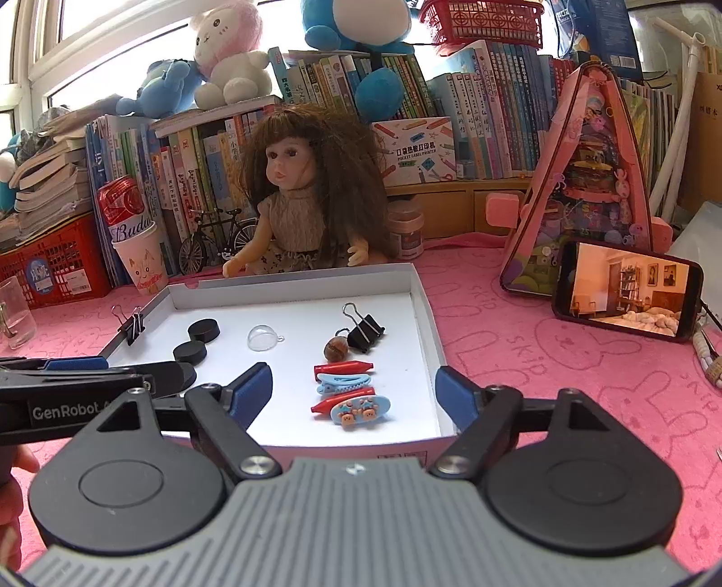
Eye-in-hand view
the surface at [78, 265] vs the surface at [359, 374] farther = the surface at [78, 265]
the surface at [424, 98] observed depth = 47.2 cm
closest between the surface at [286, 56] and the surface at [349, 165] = the surface at [349, 165]
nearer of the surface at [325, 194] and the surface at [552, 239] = the surface at [552, 239]
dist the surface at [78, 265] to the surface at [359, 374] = 55.0 cm
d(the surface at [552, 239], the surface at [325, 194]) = 25.8 cm
